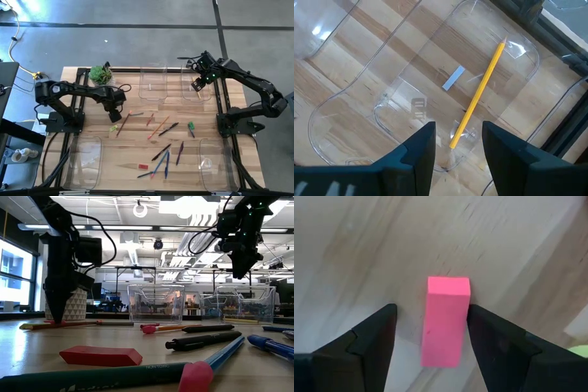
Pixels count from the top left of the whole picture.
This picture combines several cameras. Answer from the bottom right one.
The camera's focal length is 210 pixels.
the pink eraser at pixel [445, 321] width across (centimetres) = 2.1
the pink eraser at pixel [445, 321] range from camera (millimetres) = 100
